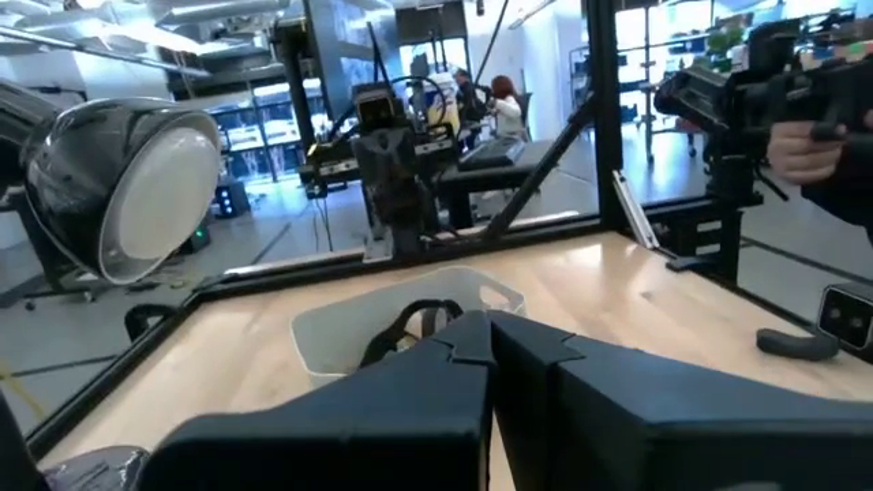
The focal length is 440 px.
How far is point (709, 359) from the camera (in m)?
0.390
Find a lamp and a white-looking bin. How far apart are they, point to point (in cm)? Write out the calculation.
Lamp: at (113, 161), depth: about 25.5 cm
White-looking bin: at (334, 329), depth: about 43.7 cm
Gap in the image plane: about 15.6 cm
Depth gap = 43.7 - 25.5 = 18.2 cm
Distance = sqrt(gap in the image plane^2 + depth gap^2) = sqrt(15.6^2 + 18.2^2) = 24.0 cm
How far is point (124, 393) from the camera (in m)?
0.496
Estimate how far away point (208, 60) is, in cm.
420.7
